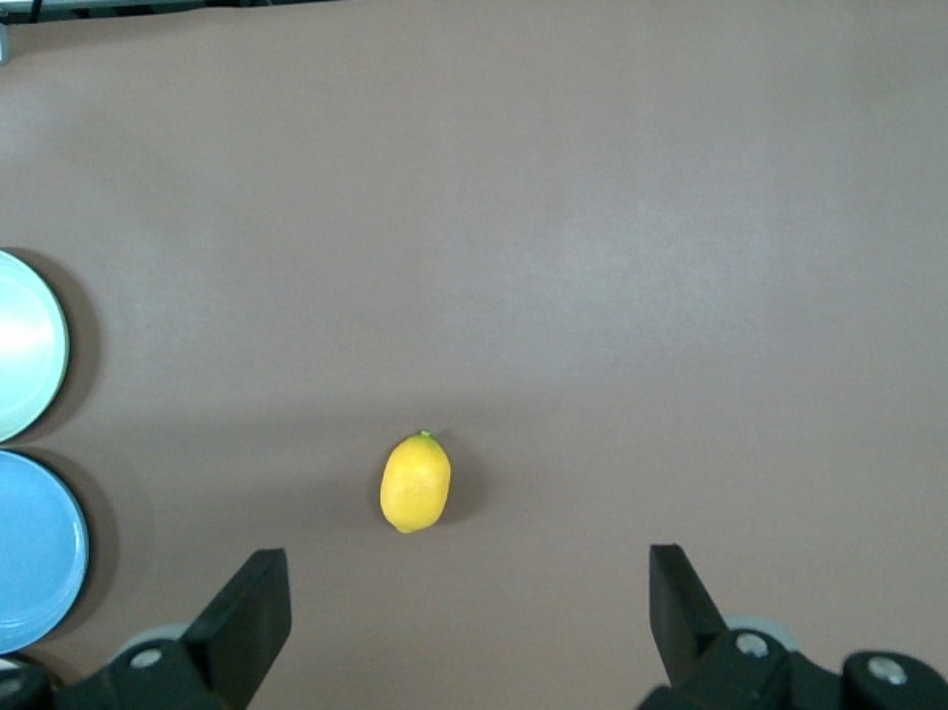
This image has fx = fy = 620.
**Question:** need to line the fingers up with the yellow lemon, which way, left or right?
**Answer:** left

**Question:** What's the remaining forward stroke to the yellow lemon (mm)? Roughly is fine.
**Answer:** approximately 363 mm

